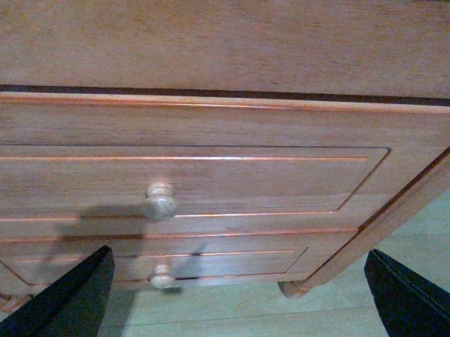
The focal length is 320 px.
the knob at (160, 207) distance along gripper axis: 0.085 m.
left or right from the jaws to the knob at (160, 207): Left.
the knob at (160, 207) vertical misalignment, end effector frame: Down 0.034 m.
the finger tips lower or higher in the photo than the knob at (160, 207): Lower.
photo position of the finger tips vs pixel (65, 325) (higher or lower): Higher.
